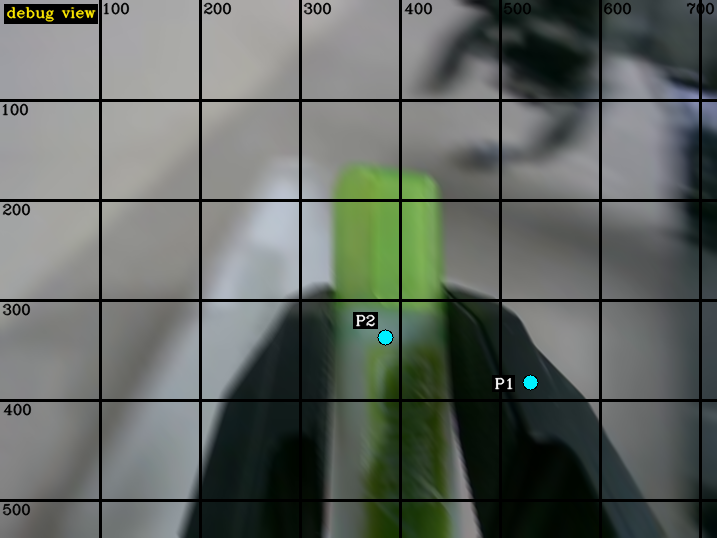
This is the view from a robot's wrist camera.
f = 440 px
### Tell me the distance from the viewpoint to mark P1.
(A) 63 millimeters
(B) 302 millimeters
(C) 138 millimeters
A

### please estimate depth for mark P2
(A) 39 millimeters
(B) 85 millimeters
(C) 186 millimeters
B

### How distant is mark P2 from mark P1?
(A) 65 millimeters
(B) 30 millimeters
B

